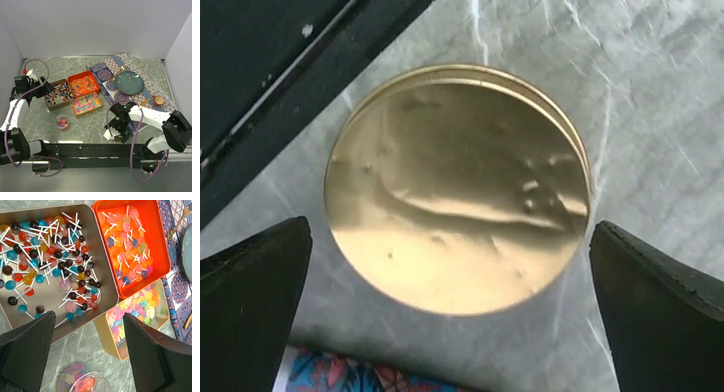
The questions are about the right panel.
The sideways correction needed to align the end effector with the round gold lid near 457,186 is 0.3 centimeters right.
The round gold lid near 457,186 lies at roughly 14.0 centimeters from the camera.
